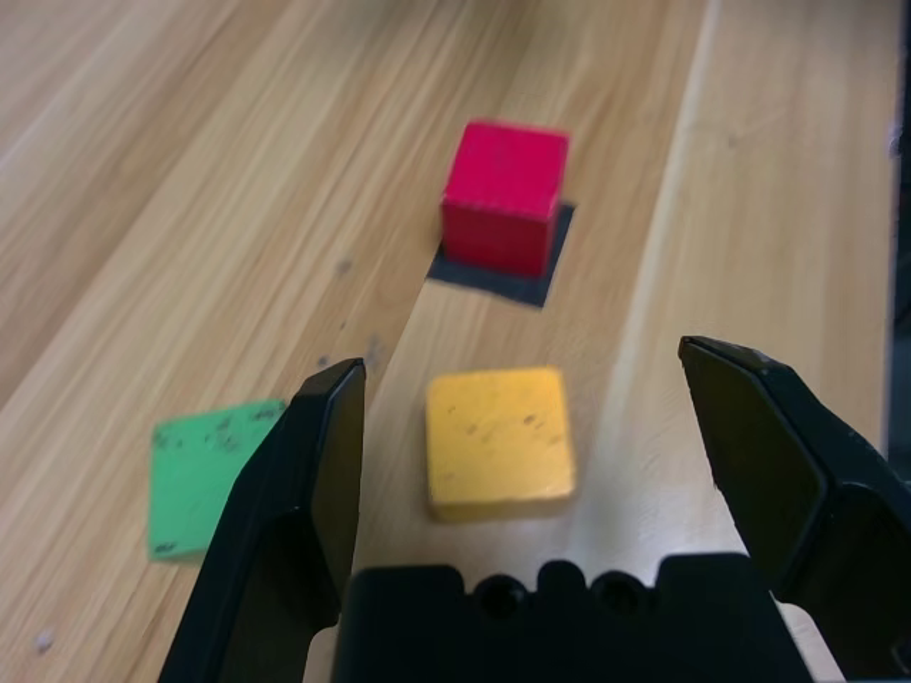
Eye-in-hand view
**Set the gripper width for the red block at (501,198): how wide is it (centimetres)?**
Approximately 3.9 centimetres.

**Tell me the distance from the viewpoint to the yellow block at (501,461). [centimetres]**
The yellow block at (501,461) sits about 16.3 centimetres away.

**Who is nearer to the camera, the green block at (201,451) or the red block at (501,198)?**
Looks like the green block.

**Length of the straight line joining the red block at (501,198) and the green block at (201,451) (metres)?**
About 0.124 metres.

